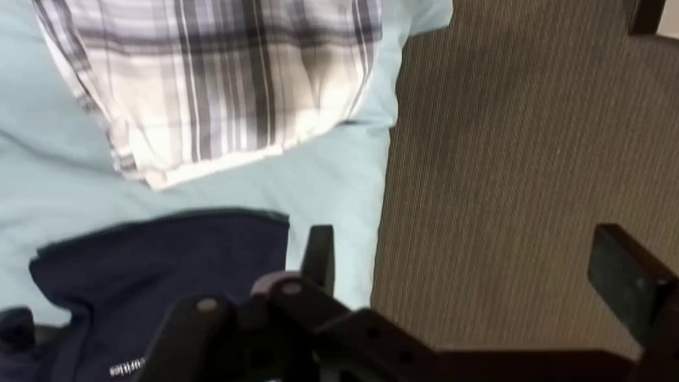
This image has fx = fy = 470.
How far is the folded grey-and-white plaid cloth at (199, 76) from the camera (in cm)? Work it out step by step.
Real size ≈ 23.9 cm
Edges: (63, 76), (369, 76)
Size in pixels = 369 - 63 = 306 px
Depth = focal length × real size / size in pixels = 470 × 23.9 / 306 = 36.7 cm
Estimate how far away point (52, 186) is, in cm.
38.4
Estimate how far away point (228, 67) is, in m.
0.398
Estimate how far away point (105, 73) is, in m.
0.372
